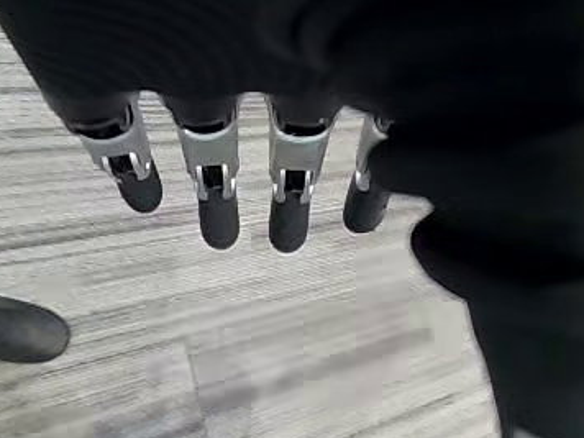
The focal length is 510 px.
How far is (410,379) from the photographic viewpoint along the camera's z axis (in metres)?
0.758

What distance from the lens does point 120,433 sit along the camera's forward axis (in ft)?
1.751

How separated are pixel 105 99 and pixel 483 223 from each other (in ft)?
0.260

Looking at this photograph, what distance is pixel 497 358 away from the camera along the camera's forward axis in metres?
0.068

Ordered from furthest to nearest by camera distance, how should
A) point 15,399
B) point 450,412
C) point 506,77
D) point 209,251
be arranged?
point 450,412, point 209,251, point 15,399, point 506,77

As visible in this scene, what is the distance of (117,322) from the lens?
550 millimetres

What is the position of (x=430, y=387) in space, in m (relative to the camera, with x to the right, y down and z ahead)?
(0.215, 0.261, 0.776)

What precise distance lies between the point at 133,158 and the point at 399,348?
0.668 metres

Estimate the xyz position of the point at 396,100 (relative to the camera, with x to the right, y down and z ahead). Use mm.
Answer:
(12, -13, 65)

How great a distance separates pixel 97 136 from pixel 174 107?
26 millimetres

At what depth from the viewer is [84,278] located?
0.539 meters

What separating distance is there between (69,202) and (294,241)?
41.2 centimetres

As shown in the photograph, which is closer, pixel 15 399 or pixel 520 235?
pixel 520 235

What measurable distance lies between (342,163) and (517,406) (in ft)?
2.222

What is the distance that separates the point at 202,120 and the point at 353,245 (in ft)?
1.990

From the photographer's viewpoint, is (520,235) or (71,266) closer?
(520,235)

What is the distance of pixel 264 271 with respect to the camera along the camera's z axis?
0.655 m

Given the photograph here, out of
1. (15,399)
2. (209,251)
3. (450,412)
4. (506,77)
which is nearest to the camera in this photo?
(506,77)

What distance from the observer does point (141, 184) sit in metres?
0.172

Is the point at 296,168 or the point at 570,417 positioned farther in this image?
the point at 296,168

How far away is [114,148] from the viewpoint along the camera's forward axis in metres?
0.146

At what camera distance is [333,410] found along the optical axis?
0.682 meters

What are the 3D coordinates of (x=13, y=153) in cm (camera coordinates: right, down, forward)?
(-28.0, -6.5, 52.2)
